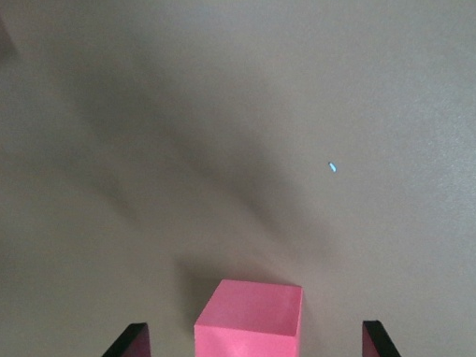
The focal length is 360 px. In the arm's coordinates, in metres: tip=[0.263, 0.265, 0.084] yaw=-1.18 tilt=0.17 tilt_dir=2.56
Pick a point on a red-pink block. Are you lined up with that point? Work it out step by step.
Red-pink block: at (248, 323)
Going straight down, the gripper lands at: (282, 254)
Offset right in the picture ≈ -0.012 m
Offset up in the picture ≈ -0.020 m
Picture right, in the arm's axes = (cos(yaw), sin(yaw)) = (cos(-1.18), sin(-1.18)) = (0.381, -0.925)
Picture up, in the arm's axes = (-sin(yaw), cos(yaw)) = (0.925, 0.381)
Move = offset right × picture right + offset up × picture up = -0.012 × (0.381, -0.925) + (-0.020) × (0.925, 0.381) = (-0.023, 0.003) m
Goal = tip + move = (0.263, 0.265) + (-0.023, 0.003) = (0.240, 0.268) m
Length of the move = √((-0.023)² + 0.003²) = 0.023 m
Lined up (within 0.02 m)? 0.023 ≥ 0.02, so no
